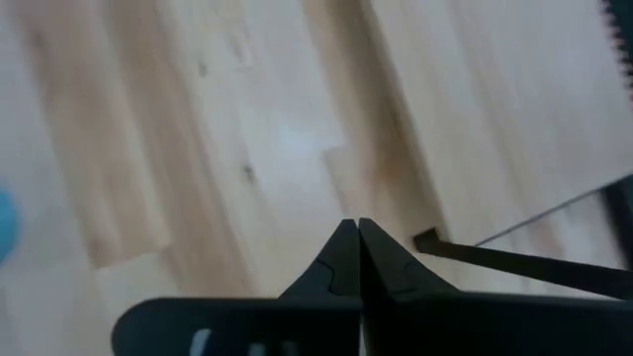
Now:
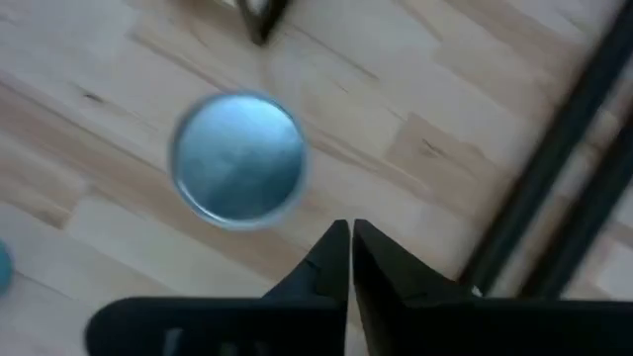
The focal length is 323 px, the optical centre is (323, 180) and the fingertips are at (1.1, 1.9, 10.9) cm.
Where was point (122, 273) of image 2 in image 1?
out of view
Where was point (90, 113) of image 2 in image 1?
[235, 186]
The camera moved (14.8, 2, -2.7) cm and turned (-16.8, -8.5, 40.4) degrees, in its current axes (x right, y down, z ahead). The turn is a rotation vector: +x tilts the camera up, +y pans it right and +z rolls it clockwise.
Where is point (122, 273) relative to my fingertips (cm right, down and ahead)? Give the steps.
Same point in image 1: out of view, so can't triangulate
Estimated depth: about 25.1 cm
Right of the camera: about -15.9 cm
Down from the camera: about 7.3 cm
From the fingertips = (right, down, depth) - fingertips = (-15.9, 7.3, 25.1) - (1.1, 1.9, 10.9) = (-17.0, 5.4, 14.2) cm
Between the fingers? no
